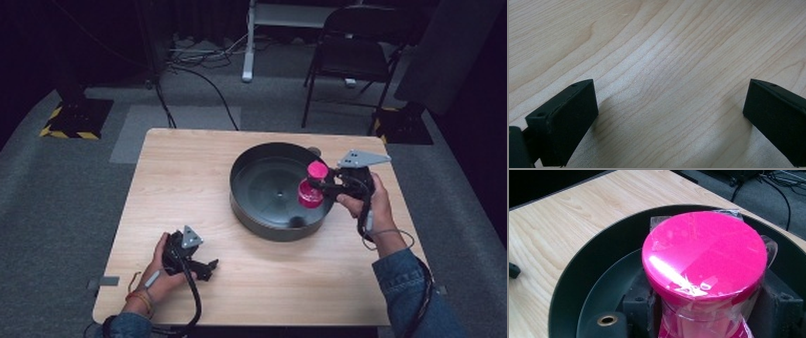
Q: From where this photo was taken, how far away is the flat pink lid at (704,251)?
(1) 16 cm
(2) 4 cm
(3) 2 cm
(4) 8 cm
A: 4
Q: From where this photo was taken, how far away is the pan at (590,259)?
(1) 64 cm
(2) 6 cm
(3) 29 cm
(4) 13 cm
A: 3
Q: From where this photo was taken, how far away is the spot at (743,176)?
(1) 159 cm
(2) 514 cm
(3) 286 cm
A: 1
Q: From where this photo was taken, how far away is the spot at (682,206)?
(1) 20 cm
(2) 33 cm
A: 2
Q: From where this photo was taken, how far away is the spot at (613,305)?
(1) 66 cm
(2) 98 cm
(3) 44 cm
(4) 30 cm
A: 4
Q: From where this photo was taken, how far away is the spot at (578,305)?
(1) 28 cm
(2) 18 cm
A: 1
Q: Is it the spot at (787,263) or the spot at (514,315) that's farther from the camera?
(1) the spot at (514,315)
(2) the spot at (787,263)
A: 1
